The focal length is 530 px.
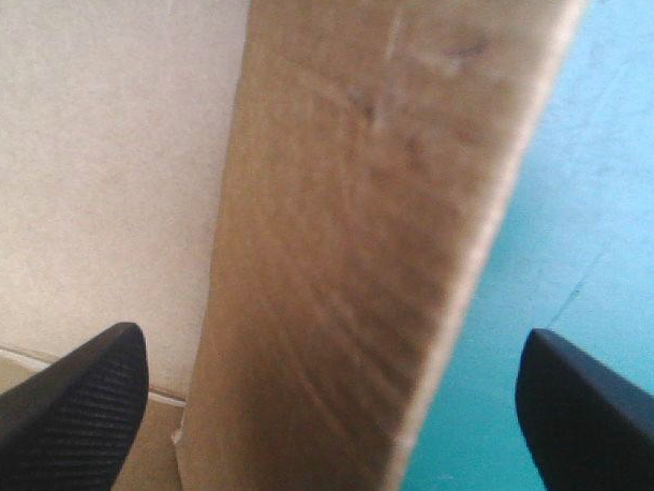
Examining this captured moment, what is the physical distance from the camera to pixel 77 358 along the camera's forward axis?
0.10 meters

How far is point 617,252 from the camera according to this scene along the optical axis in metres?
0.16

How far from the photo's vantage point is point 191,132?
159 mm

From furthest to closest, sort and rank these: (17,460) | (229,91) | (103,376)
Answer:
(229,91)
(103,376)
(17,460)

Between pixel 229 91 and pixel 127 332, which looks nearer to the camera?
pixel 127 332

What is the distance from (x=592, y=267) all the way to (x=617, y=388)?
0.07m

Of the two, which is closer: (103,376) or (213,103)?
(103,376)

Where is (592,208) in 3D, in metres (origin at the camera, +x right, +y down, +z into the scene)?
(0.076, -0.011, 0.152)

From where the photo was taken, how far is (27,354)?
0.20m

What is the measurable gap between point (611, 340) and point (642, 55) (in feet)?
0.28

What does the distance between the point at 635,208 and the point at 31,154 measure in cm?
18.3

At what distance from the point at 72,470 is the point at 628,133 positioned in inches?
5.97

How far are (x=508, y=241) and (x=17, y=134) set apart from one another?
155mm

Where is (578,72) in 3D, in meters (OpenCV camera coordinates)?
(0.067, -0.046, 0.140)

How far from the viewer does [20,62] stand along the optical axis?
0.519 feet

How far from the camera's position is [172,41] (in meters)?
0.15

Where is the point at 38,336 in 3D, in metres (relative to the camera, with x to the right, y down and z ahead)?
(-0.103, 0.032, 0.192)

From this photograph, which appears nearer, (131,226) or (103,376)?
(103,376)

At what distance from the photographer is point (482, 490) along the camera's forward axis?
19.1 cm

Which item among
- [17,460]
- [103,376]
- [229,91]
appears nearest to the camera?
[17,460]

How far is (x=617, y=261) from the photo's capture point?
157 millimetres

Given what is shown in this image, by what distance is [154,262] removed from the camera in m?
0.18

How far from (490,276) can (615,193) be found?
42 mm
